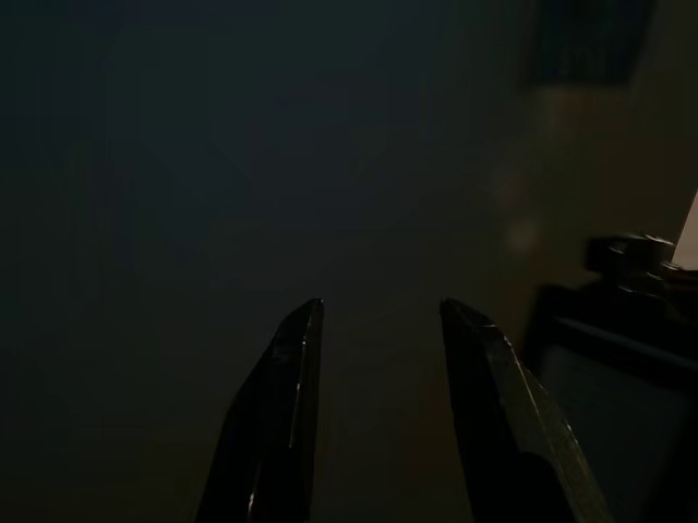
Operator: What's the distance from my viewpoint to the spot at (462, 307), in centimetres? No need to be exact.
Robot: ~10 cm
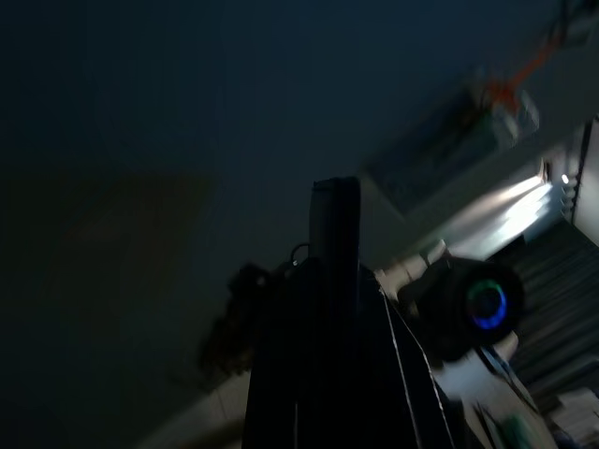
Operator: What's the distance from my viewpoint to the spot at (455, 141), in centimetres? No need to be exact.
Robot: ~26 cm
